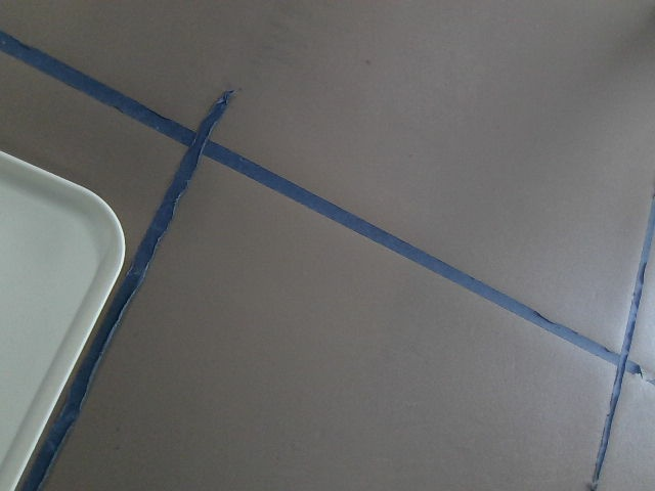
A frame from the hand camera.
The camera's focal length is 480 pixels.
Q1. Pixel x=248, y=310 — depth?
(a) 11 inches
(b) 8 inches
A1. (a)

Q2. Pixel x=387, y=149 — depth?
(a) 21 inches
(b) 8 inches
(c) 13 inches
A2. (c)

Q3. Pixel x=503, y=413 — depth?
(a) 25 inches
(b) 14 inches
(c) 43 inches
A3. (b)

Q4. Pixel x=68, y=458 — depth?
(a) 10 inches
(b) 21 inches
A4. (a)

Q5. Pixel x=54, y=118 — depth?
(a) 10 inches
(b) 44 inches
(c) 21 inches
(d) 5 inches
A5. (a)

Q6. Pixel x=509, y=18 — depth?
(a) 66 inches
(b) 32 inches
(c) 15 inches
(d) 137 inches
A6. (c)

